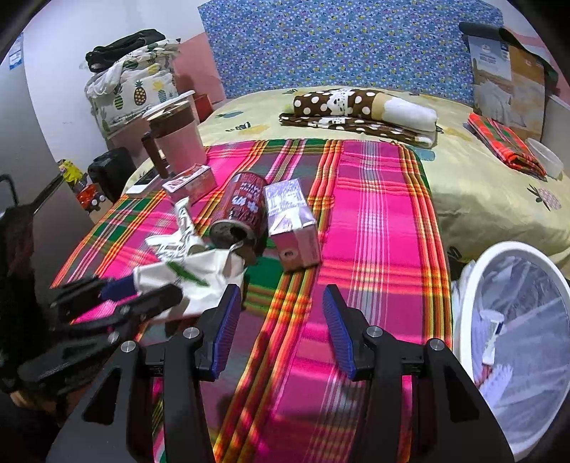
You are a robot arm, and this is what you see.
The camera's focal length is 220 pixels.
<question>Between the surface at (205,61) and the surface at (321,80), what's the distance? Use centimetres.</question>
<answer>80.7 centimetres</answer>
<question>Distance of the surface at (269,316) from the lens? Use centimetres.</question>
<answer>16.8 centimetres</answer>
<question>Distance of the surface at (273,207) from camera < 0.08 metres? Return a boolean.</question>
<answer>false</answer>
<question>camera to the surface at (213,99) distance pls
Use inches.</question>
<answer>51.2 inches</answer>
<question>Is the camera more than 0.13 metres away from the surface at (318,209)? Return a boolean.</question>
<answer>true</answer>
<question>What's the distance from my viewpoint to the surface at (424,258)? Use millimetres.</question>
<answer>173 millimetres</answer>
